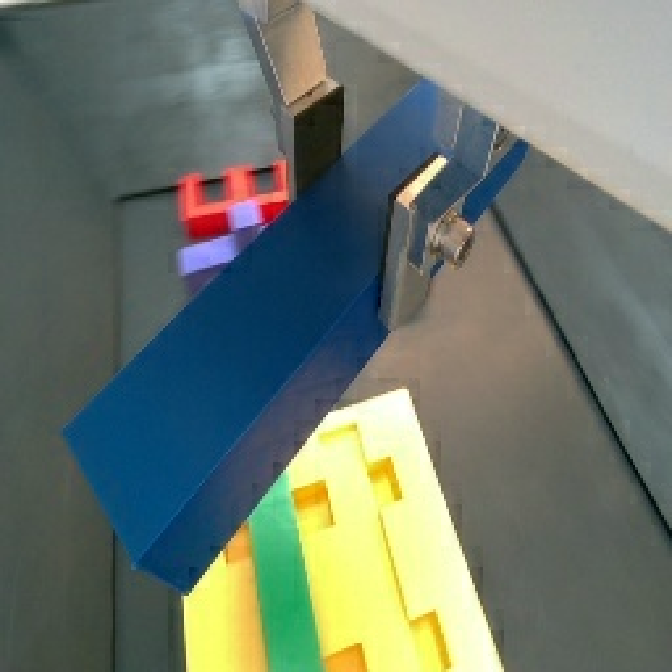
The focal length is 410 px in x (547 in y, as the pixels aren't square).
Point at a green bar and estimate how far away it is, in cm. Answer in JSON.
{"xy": [274, 591], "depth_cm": 30.4}
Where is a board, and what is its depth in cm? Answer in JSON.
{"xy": [434, 565], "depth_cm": 34.2}
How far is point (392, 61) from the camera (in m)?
0.64
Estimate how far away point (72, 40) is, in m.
0.54
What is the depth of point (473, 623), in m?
0.32
